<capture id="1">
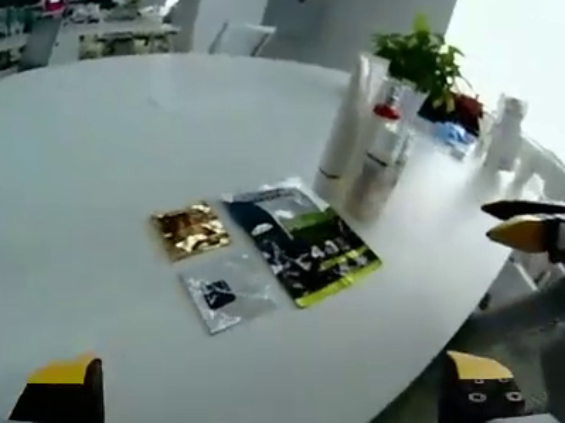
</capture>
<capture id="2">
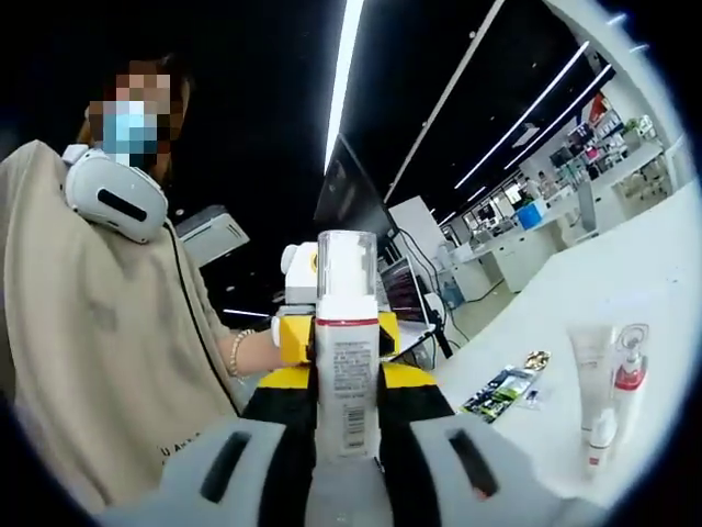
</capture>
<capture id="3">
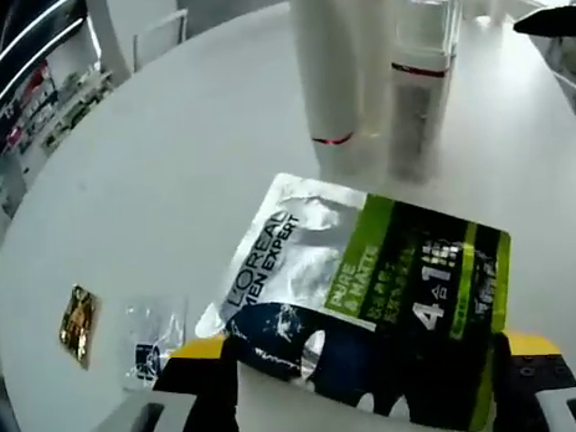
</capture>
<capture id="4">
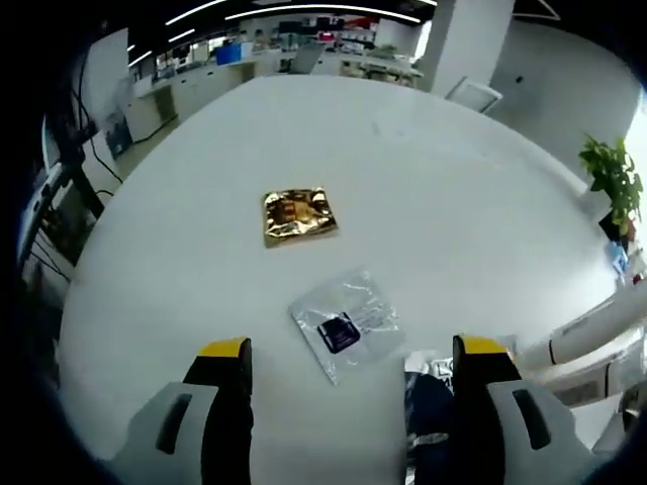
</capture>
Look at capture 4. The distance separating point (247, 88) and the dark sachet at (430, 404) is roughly 32.1 in.
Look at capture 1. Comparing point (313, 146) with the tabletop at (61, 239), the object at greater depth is point (313, 146).
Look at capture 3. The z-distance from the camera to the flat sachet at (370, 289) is 4.9 in.
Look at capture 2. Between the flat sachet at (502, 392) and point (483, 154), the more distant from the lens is point (483, 154).
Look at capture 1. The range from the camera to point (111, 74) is 25.8 in.
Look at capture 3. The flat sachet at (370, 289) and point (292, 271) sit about 1.7 in from each other.
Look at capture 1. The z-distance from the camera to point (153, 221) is 10.8 in.
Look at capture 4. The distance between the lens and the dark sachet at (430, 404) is 4.2 in.
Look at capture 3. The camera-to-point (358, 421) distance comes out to 3.6 in.
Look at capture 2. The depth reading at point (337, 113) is 68.5 in.
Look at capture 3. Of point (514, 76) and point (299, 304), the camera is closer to point (299, 304).
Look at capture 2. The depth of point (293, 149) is 87.7 in.
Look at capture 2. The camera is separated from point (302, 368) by 4.0 in.
